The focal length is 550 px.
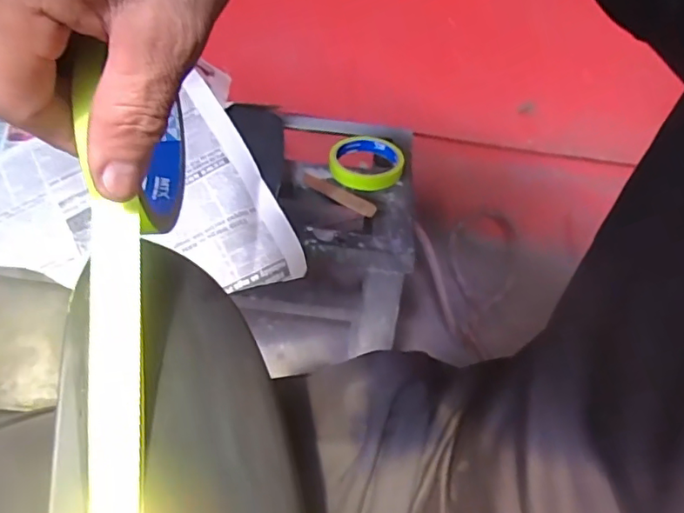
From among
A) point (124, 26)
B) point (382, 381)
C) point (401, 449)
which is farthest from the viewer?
point (382, 381)

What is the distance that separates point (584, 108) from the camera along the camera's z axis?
0.93 metres

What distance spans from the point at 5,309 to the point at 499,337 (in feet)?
2.74

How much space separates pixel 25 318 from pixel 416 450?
0.78 meters

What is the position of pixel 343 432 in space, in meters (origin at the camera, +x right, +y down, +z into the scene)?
(0.001, 0.123, 0.386)

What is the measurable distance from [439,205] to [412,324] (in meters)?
0.23

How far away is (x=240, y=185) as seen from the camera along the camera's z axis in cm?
57.5

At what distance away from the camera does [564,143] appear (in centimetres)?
97.5

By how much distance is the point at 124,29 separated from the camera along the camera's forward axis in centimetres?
17.6

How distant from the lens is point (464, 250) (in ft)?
3.49

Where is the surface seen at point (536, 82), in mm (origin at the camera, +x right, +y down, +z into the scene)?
(312, -280, 884)

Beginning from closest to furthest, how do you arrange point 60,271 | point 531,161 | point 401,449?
point 401,449, point 60,271, point 531,161

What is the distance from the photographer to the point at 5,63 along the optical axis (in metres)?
0.17

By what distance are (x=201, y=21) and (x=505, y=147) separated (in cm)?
86.7

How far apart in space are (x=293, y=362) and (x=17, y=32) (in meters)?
0.73

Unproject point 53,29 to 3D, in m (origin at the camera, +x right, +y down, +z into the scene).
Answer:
(-0.088, -0.069, 0.168)

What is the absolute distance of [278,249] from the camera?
569mm

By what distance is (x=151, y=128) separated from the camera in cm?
19.3

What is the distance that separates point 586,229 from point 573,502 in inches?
36.35

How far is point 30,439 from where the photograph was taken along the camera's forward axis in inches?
13.48

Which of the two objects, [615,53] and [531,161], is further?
[531,161]

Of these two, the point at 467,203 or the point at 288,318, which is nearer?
the point at 288,318

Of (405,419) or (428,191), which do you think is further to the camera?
(428,191)
